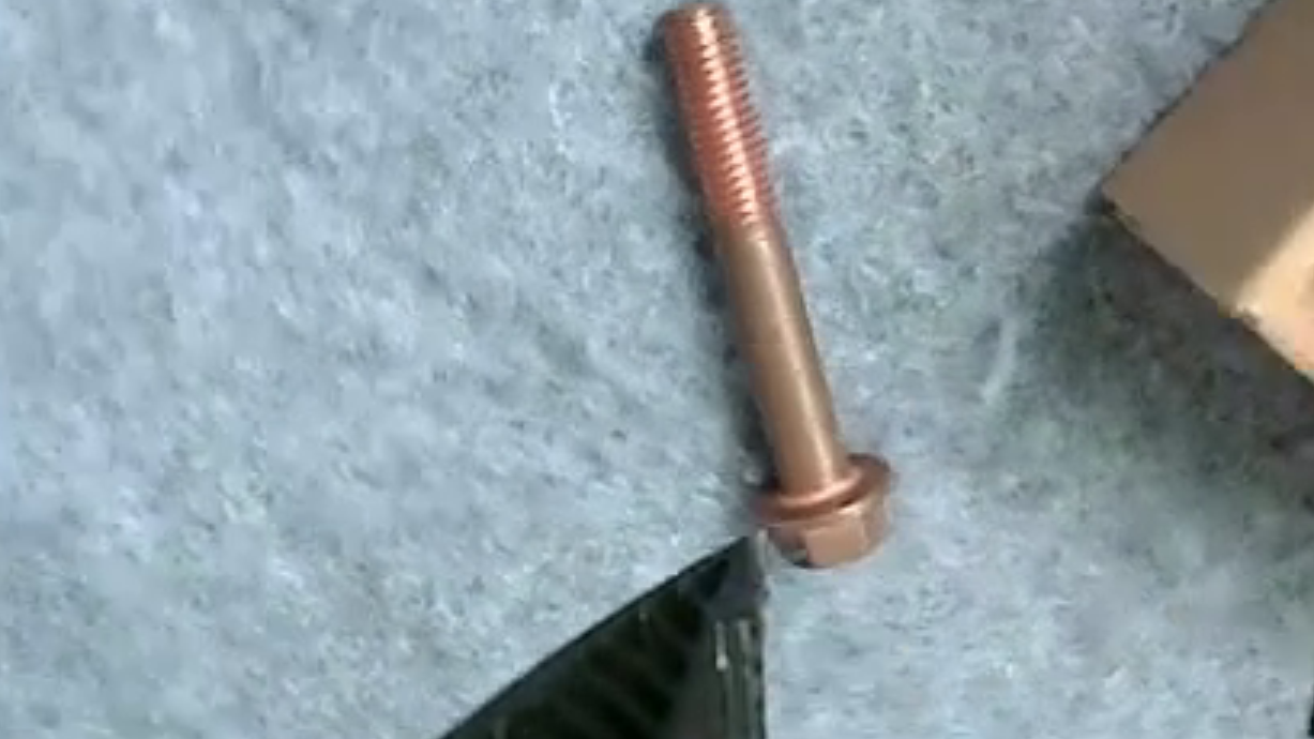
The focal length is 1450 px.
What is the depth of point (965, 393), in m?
0.204
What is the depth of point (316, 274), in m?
0.189
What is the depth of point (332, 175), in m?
0.185
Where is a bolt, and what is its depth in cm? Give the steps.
Position in the image: (756, 290)
Edges: (722, 10), (838, 564)
Span in the image = √((838 − 722)² + (564 − 10)²) = 566 px
Physical span ≈ 7.5 cm
Distance from the camera = focal length × physical span / span in the image = 1450 × 7.5 / 566 = 19.2 cm
